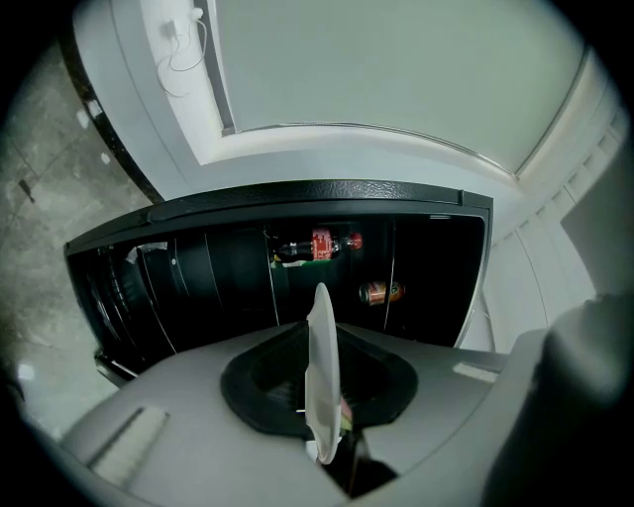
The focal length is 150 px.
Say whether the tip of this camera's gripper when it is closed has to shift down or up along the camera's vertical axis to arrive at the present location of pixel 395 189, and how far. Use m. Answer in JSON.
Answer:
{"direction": "up", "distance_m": 0.116}

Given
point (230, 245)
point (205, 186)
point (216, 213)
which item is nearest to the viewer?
point (216, 213)

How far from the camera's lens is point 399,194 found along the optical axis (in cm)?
13.8

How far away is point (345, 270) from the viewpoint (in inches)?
19.01

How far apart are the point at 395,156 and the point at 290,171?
1.288ft

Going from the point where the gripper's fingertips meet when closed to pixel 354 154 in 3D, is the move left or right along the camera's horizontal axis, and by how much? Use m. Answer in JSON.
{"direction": "right", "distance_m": 0.116}

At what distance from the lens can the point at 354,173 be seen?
0.525 metres

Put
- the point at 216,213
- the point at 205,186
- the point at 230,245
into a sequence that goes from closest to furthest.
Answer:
the point at 216,213, the point at 230,245, the point at 205,186

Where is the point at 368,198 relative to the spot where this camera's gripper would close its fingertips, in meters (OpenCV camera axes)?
(0.040, -0.103, 0.026)

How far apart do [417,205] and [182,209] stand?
0.820 ft

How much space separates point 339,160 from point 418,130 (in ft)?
1.652

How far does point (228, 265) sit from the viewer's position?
1.363ft

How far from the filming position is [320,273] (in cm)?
47.8

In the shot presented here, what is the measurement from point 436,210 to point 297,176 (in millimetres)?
483

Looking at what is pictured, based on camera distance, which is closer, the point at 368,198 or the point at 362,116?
the point at 368,198

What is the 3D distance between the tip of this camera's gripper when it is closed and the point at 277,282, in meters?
0.371

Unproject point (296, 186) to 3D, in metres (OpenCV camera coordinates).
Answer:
(-0.019, -0.058, 0.128)

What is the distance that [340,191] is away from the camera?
5.21 inches

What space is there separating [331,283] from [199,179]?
0.625m

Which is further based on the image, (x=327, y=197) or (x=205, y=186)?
(x=205, y=186)

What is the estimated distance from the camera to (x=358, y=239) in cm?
26.5

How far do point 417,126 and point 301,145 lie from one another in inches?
23.25

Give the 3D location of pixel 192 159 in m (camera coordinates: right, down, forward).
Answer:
(-0.430, -0.311, 0.377)

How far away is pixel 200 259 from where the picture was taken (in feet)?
1.289

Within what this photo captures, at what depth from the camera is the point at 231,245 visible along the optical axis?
0.401 m

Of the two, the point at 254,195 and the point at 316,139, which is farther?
the point at 316,139

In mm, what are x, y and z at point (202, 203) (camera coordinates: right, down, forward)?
(-113, -46, 122)
